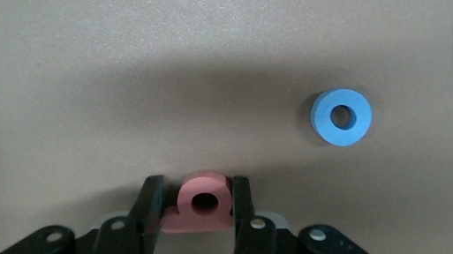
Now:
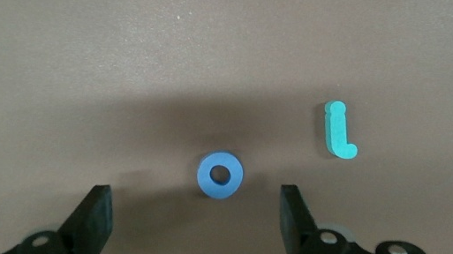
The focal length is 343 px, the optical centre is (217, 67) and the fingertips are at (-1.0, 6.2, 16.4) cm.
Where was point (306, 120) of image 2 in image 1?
[446, 44]
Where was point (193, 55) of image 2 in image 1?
out of view
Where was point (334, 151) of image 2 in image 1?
out of view
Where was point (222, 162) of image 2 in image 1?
[344, 101]
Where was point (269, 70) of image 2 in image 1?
out of view
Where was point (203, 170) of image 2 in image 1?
[321, 112]
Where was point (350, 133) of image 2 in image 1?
out of view
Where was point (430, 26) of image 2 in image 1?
out of view
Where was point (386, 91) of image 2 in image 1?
out of view
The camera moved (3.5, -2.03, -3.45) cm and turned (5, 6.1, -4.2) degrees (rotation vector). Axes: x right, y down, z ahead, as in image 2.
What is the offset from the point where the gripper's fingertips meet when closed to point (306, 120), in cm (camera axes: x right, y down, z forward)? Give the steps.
Match in image 1: (446, 44)
Lens distortion: small
Without the rotation = (446, 44) rotated by (-5, -6.1, 4.2) degrees = (396, 89)
Shift in x = 396 − 306 = 90 px
Pixels from centre = 396 − 217 = 179 px
Depth = (focal length × move right − pixels from centre × move ahead) ÷ shift = (343 × 3.5 − 179 × (-3.45)) ÷ 90 = (1200.5 − (-617.55)) ÷ 90 = 1818.05 ÷ 90 = 20.2 cm
Right of the camera = (x − centre x) × depth ÷ focal length = (306 − 217) × 20.2 ÷ 343 = 5.2 cm
Down from the camera = (y − centre y) × depth ÷ focal length = (120 − 67) × 20.2 ÷ 343 = 3.1 cm
From the fingertips = (right, down, depth) − fingertips = (5.2, 3.1, 20.2) − (-1.0, 6.2, 16.4) = (6.2, -3.1, 3.8) cm
Would closing now pinch that exact spot? no
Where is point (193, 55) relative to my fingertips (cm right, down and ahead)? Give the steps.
Match in image 1: out of view, so can't triangulate
Depth by eye ≈ 19.4 cm
Right of the camera = (x − centre x) × depth ÷ focal length = (193 − 217) × 19.4 ÷ 343 = -1.4 cm
Down from the camera = (y − centre y) × depth ÷ focal length = (55 − 67) × 19.4 ÷ 343 = -0.7 cm
From the fingertips = (right, down, depth) − fingertips = (-1.4, -0.7, 19.4) − (-1.0, 6.2, 16.4) = (-0.4, -6.9, 3.0) cm
Would closing now pinch that exact spot? no
